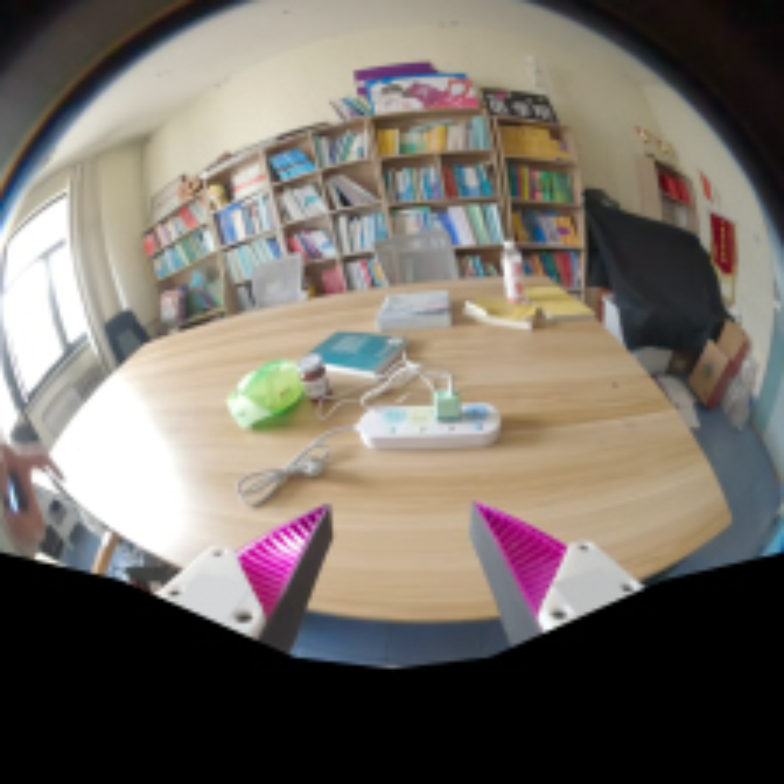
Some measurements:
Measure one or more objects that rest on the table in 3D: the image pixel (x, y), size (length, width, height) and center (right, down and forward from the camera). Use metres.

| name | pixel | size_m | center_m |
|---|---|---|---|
| white power strip | [477, 425] | [0.224, 0.071, 0.034] | [0.061, 0.061, 0.498] |

